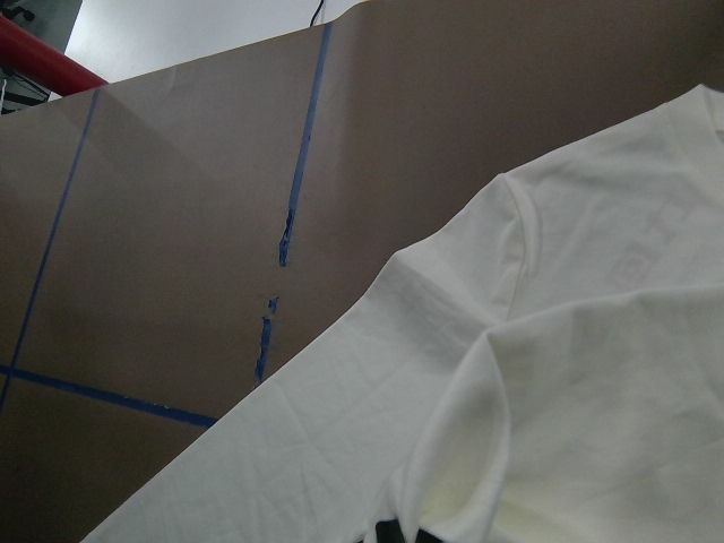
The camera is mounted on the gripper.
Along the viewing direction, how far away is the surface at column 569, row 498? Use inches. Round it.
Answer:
roughly 12 inches
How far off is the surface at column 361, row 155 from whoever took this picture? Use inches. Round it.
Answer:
roughly 18 inches
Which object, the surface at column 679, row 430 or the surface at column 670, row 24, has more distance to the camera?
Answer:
the surface at column 670, row 24
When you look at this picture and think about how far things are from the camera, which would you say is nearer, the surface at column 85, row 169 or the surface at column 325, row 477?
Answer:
the surface at column 325, row 477
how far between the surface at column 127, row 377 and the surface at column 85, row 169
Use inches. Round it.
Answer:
roughly 12 inches
